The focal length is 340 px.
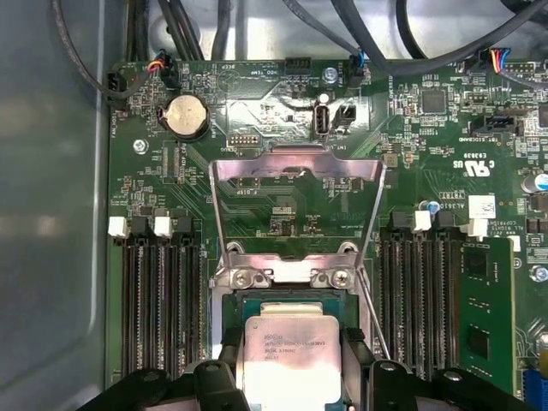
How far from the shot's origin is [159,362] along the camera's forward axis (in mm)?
162

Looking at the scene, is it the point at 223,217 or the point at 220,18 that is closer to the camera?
the point at 223,217

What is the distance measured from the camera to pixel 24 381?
4.53 inches

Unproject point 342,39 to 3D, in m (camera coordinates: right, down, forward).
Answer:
(0.038, -0.093, 0.185)

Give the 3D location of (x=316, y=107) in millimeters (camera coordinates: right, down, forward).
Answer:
(20, -47, 156)

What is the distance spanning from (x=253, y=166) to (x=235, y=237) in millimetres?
36

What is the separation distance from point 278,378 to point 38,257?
0.359ft

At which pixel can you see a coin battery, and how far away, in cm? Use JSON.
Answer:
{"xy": [187, 116], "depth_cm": 16.4}

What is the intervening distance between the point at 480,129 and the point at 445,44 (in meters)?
0.055

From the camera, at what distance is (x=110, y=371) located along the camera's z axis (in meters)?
0.162

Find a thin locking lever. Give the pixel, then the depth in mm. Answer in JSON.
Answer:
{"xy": [374, 319], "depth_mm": 161}

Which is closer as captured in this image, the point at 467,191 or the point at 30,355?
the point at 30,355

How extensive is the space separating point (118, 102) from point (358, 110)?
117mm

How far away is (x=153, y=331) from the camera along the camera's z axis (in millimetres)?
162

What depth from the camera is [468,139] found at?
0.167 meters

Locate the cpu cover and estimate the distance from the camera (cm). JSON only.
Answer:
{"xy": [295, 162], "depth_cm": 16.6}

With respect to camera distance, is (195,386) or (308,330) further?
(308,330)

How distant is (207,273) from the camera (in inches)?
6.48

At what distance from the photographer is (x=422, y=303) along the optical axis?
16.0 cm

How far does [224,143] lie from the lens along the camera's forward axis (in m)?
0.169
